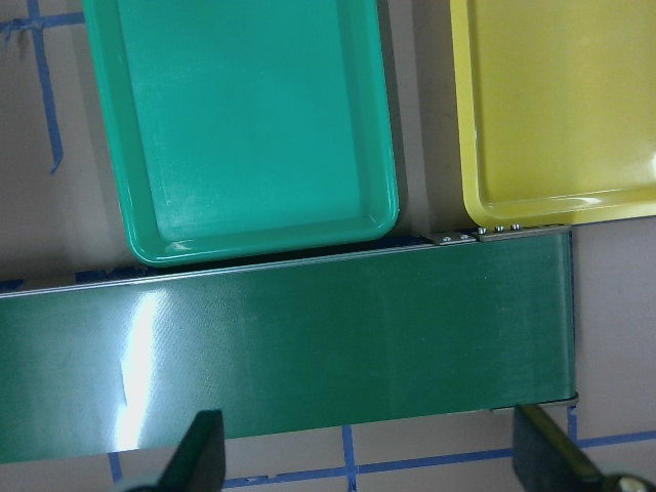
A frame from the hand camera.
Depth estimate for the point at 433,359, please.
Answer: The camera is 41.3 cm from the point at 433,359.
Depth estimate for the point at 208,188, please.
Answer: The camera is 45.4 cm from the point at 208,188.
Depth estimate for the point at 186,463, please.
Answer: The camera is 11.4 cm from the point at 186,463.
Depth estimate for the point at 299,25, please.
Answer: The camera is 43.3 cm from the point at 299,25.
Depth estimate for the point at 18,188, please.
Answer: The camera is 45.6 cm from the point at 18,188.
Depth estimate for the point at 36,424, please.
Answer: The camera is 41.9 cm from the point at 36,424.
